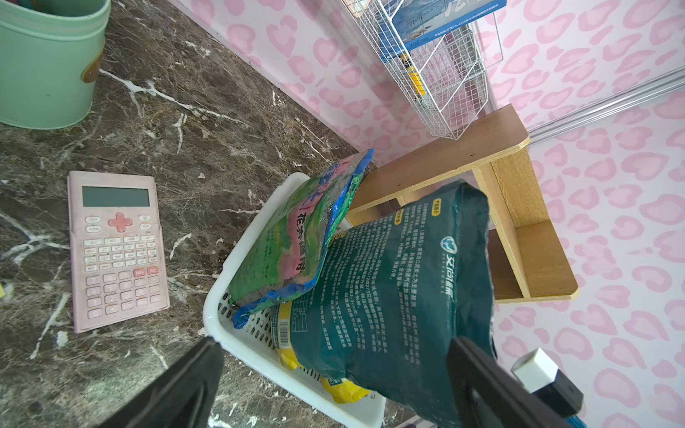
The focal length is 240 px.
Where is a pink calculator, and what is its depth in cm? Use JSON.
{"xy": [120, 290], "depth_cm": 26.6}
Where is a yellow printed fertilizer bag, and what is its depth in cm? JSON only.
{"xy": [346, 393], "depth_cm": 34.0}
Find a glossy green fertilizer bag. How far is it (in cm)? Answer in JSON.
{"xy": [400, 295], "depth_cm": 19.1}
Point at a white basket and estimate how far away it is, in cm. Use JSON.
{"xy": [369, 409], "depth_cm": 37.2}
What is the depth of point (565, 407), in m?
0.212
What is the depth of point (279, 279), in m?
0.240
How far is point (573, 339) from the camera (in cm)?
63.6
